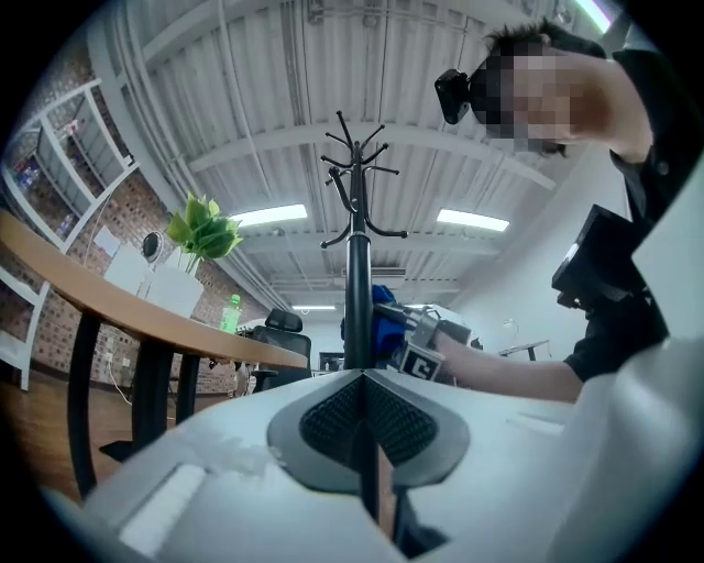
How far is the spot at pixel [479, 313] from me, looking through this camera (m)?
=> Somewhere near 3.548 m.
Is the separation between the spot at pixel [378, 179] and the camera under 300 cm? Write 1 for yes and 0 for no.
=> 1
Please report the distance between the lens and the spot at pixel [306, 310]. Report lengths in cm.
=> That's 492.2 cm.
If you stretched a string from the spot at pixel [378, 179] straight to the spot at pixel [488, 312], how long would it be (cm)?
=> About 359.9 cm apart.
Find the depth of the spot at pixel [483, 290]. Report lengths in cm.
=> Estimated at 344.7 cm.
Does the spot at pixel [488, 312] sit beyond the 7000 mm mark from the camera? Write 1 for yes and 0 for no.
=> 0
